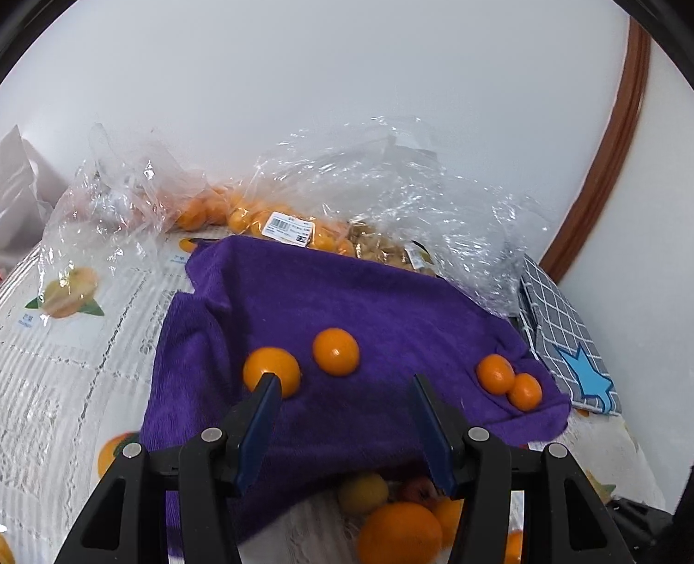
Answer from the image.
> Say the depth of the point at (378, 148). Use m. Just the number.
0.394
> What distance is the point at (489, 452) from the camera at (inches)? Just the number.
2.4
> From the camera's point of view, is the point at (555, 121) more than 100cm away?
Nope
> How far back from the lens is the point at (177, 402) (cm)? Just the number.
10.9
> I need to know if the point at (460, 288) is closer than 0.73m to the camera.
Yep
